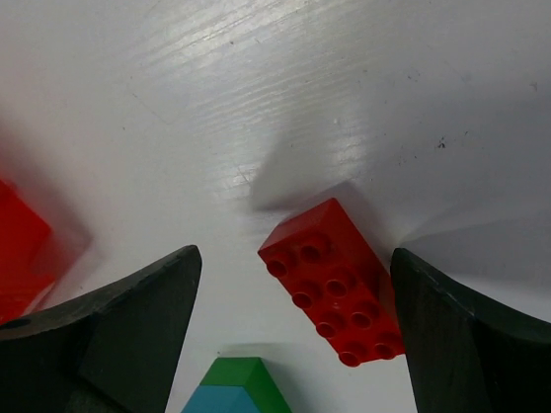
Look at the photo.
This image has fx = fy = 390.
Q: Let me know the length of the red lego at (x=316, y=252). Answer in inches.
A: It measures roughly 2.6in.
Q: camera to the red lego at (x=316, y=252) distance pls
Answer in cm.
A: The camera is 13.6cm from the red lego at (x=316, y=252).
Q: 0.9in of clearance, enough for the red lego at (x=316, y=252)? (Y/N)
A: N
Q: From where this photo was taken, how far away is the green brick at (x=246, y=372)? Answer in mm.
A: It's 203mm away.
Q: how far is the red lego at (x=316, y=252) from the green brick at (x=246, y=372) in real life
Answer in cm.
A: I get 10.5cm.
